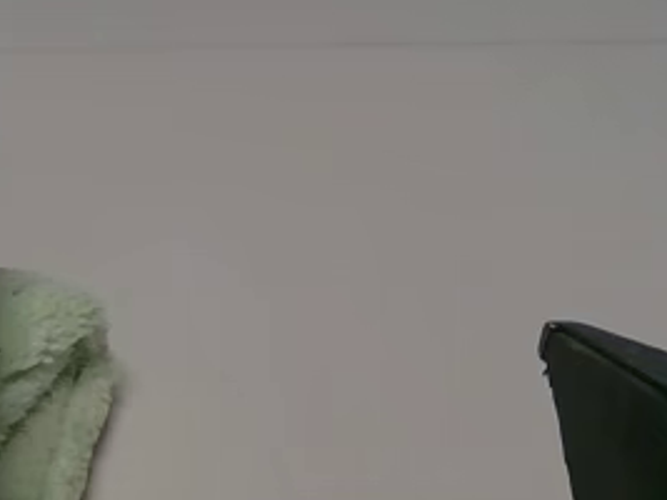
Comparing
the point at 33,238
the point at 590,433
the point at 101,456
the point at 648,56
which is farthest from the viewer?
the point at 648,56

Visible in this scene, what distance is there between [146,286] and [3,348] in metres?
0.07

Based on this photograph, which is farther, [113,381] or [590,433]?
[113,381]

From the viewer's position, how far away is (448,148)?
30.8 cm

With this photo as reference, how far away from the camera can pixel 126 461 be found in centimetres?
18.5

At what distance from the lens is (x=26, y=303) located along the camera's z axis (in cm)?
18.2

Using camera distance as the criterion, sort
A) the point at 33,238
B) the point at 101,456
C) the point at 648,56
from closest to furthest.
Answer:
the point at 101,456
the point at 33,238
the point at 648,56

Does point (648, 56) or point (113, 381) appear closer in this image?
point (113, 381)

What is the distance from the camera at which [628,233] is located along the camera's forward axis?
266 mm

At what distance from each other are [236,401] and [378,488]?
1.40 inches

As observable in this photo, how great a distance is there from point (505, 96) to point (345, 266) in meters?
0.12

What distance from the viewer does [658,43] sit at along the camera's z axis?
1.289 ft

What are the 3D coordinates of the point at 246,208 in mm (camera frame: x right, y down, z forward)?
(-25, -11, 271)

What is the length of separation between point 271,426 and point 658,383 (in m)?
0.10

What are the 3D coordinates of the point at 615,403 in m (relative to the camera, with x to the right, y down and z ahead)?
(0.030, 0.016, 0.111)

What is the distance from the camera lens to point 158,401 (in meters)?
0.20

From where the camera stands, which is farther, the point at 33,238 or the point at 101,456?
the point at 33,238

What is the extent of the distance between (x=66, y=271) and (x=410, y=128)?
129mm

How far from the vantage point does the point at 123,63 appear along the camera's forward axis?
36.4 cm

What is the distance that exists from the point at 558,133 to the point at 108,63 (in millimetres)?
162

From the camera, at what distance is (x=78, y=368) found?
0.18 meters

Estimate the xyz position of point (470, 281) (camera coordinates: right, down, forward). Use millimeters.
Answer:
(32, 8, 244)

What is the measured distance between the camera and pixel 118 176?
0.933 feet
